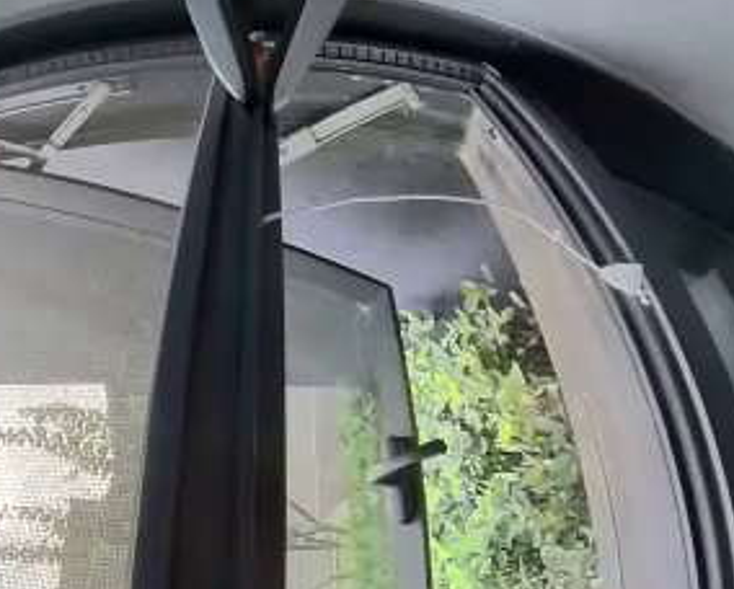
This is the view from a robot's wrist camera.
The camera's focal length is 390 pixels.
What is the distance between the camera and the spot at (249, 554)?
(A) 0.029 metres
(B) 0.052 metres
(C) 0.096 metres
C
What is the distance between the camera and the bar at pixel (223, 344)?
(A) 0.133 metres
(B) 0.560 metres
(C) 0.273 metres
A
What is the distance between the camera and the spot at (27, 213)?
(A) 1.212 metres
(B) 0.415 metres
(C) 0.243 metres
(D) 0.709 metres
B
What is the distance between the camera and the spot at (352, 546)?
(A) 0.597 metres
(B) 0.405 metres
B
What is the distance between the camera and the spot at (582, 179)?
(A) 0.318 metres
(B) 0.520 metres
A
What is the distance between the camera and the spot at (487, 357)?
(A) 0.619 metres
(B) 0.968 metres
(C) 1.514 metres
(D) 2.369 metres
A
